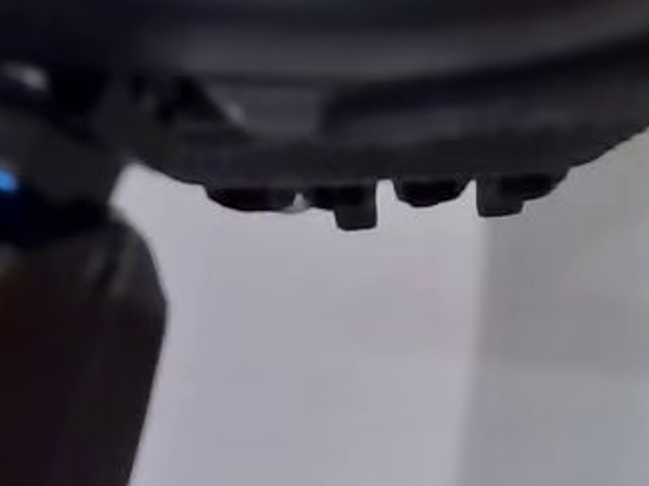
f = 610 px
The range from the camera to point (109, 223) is 64 mm.
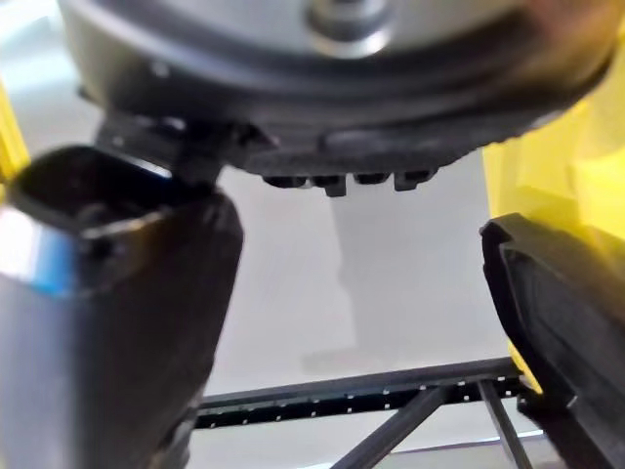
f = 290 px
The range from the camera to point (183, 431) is 76 mm.
